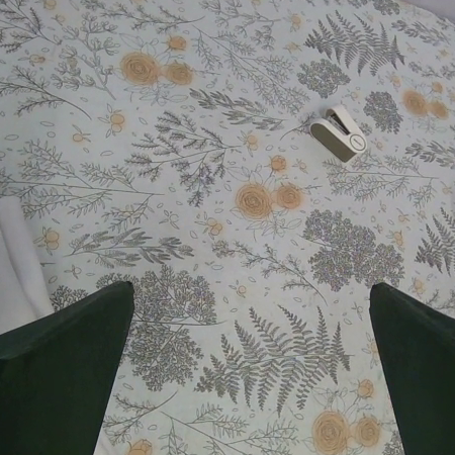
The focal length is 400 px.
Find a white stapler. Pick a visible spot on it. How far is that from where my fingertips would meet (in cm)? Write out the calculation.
Where the fingertips would meet: pixel (249, 288), depth ≈ 14.9 cm
White stapler: pixel (339, 132), depth ≈ 43.6 cm
Forward = object depth - fingertip depth = 43.6 - 14.9 = 28.7 cm
Right of the fingertips ≈ 9.3 cm
Down from the fingertips ≈ -13.6 cm
Distance = √(forward² + right² + down²) = √(28.7² + 9.3² + (-13.6)²) = 33.1 cm
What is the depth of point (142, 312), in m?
0.34
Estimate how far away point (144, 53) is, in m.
0.41
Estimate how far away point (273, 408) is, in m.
0.36
